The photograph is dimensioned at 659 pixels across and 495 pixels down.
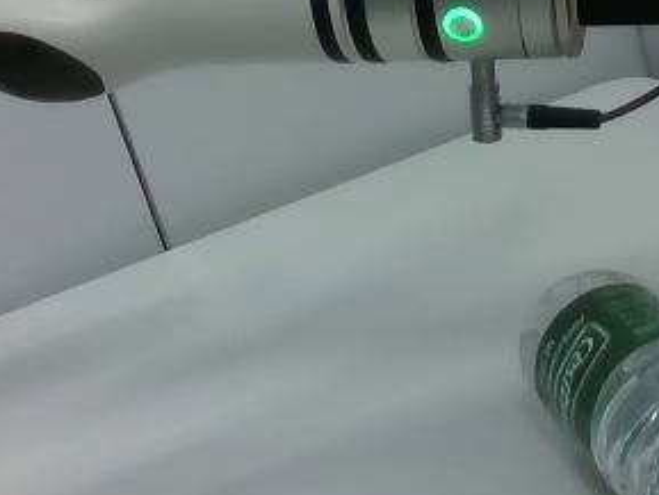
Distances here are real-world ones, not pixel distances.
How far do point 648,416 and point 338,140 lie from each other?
1.775ft

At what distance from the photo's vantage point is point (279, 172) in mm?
929

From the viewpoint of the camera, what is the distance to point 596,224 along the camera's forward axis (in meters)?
0.721

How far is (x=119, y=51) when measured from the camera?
1.570 ft

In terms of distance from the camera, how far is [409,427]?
57.0 cm

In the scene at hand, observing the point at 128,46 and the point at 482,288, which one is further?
the point at 482,288

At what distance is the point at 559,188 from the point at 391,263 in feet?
0.372

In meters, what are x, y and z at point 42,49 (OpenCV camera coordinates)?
(-0.098, -0.068, 0.484)

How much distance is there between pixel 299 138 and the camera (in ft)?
3.038

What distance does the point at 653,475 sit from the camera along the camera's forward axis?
409 millimetres

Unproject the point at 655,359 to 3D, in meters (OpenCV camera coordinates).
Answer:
(0.103, 0.036, 0.432)

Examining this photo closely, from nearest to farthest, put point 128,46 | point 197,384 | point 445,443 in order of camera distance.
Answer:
point 128,46
point 445,443
point 197,384

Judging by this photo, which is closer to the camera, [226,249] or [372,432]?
[372,432]

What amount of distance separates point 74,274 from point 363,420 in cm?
36.3

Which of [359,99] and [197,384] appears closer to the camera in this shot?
[197,384]

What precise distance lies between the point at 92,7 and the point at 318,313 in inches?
10.95

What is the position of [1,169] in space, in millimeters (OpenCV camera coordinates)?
(-200, -48, 869)

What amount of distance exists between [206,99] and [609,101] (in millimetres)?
271

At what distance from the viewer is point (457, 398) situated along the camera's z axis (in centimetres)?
58.4

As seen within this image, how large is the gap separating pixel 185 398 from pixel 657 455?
0.310 meters

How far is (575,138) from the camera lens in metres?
0.870

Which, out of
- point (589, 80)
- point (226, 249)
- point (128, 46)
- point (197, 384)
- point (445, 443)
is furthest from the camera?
point (589, 80)

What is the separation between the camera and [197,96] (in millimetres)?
898
